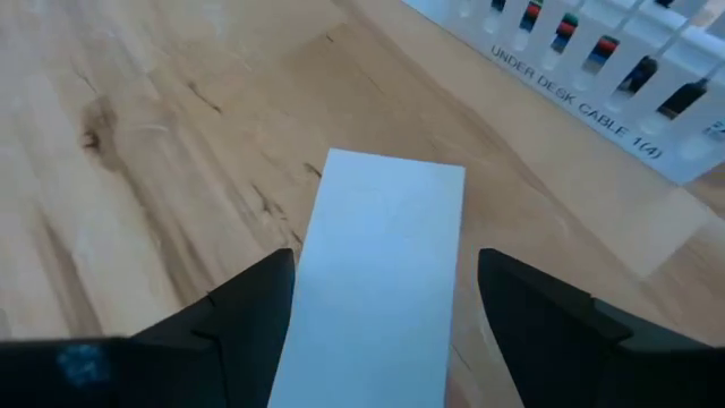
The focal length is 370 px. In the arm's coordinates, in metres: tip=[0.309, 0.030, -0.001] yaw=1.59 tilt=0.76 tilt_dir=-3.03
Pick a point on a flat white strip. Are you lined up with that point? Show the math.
Flat white strip: at (385, 249)
Going straight down, the gripper lands at: (394, 267)
Gap right in the image ~ -0.003 m
Gap up in the image ~ 0.005 m
Image right, in the arm's axes = (cos(yaw), sin(yaw)) = (cos(1.59), sin(1.59)) = (-0.019, 1.000)
Image up, in the arm's axes = (-sin(yaw), cos(yaw)) = (-1.000, -0.019)
Move = gap right * image right + gap up * image up = -0.003 * (-0.019, 1.000) + 0.005 * (-1.000, -0.019) = (-0.005, -0.003) m
Goal = tip + move = (0.309, 0.030) + (-0.005, -0.003) = (0.304, 0.027) m
Distance to move = sqrt((-0.005)**2 + (-0.003)**2) = 0.006 m
Lined up (within 0.02 m)? 0.006 < 0.02, so yes
